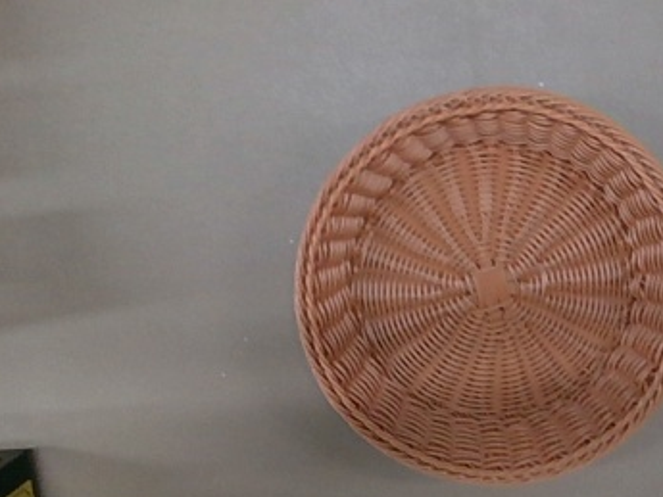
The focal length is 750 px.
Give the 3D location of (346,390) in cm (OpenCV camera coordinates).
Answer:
(1.3, 10.7, 55.7)

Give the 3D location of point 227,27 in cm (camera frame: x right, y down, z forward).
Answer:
(-7.6, -16.7, 59.1)

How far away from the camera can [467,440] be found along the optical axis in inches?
22.21

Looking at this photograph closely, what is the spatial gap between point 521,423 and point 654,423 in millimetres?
112

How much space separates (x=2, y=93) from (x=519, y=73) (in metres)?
0.401

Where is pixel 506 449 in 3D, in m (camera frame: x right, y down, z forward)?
(0.135, 0.156, 0.555)

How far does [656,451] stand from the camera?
57.4cm

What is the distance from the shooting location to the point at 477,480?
0.539 meters

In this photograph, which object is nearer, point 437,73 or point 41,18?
point 437,73

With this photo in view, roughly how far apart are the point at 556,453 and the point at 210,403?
0.283 meters

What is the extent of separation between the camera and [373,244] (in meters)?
0.579

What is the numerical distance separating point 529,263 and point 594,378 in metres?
0.104

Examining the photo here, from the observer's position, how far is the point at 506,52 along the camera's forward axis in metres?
0.559

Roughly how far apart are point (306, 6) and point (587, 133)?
23.2cm

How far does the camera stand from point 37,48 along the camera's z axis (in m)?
0.616

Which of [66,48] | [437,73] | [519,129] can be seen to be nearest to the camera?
[519,129]

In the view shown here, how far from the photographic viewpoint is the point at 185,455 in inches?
25.07

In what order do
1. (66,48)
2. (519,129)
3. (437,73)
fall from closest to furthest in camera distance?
(519,129)
(437,73)
(66,48)

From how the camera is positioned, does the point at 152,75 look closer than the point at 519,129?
No

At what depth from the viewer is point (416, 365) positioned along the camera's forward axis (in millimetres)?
585

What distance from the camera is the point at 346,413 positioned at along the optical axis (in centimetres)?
55.3

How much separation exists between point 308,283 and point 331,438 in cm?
15.0
